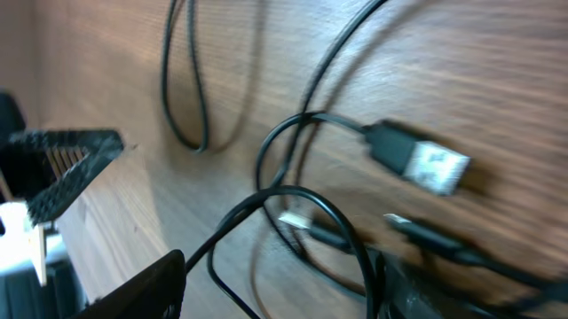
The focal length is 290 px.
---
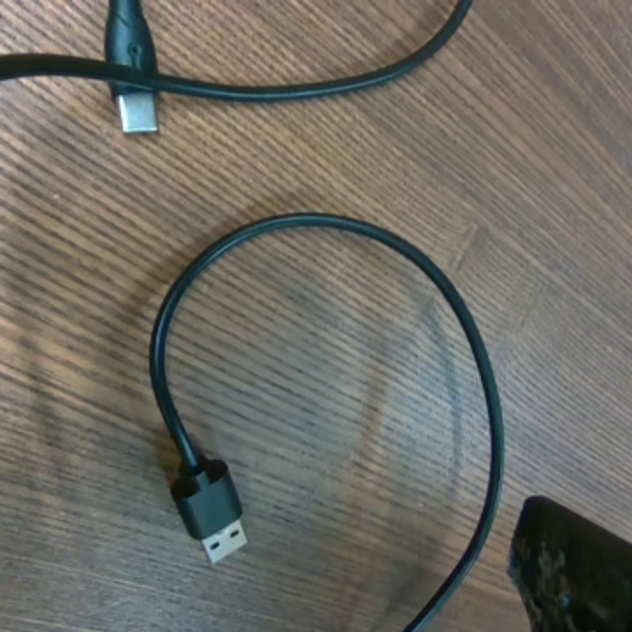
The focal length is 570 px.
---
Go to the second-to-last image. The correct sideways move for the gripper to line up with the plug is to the right.
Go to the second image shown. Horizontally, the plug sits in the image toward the left.
